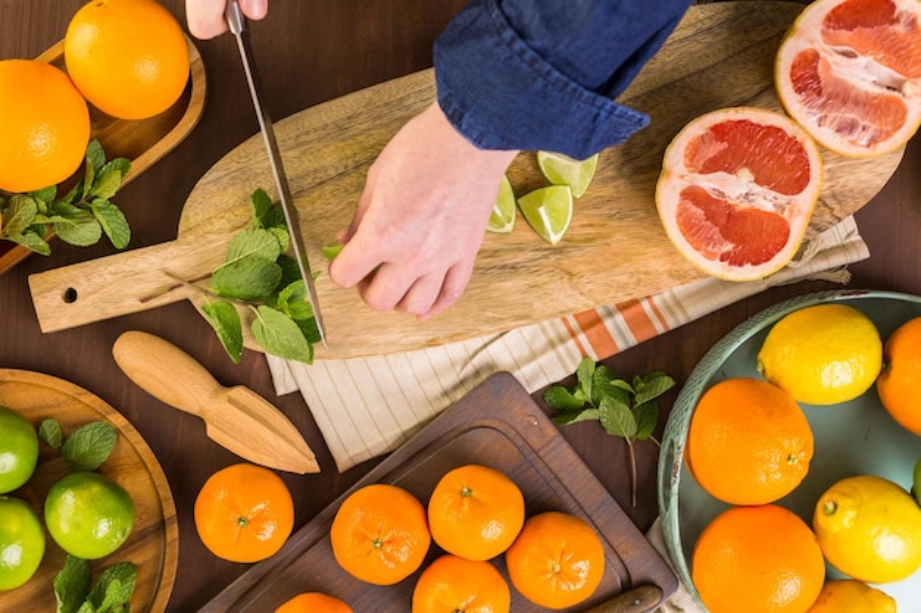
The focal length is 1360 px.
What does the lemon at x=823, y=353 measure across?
approximately 6.3 cm
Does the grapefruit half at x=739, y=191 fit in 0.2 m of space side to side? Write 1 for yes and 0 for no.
1
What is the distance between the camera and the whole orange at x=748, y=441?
approximately 85.2 cm
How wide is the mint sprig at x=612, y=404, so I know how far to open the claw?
approximately 7.9 cm
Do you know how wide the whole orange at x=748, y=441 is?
approximately 8.3 cm
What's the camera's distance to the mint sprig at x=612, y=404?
approximately 93.5 cm
